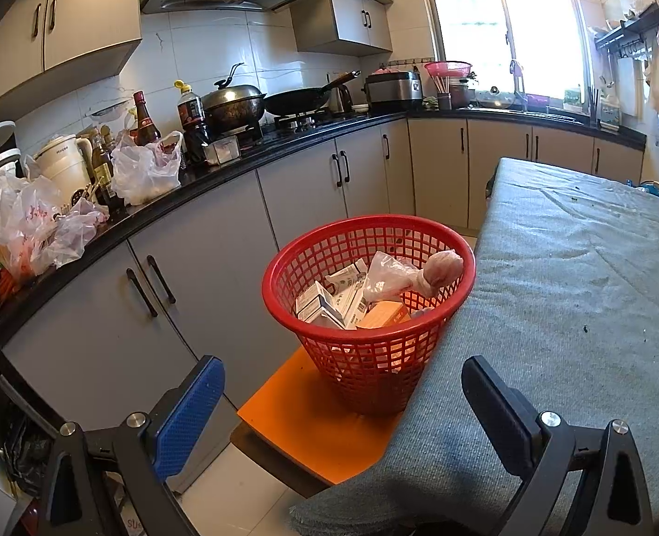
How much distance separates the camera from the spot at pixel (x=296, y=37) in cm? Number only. 129.3
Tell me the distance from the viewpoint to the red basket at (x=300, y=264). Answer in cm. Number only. 33.6
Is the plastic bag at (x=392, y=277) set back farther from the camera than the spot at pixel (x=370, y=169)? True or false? False
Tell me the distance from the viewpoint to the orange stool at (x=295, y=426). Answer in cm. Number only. 32.0
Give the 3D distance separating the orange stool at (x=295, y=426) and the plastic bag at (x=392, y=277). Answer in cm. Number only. 22.2
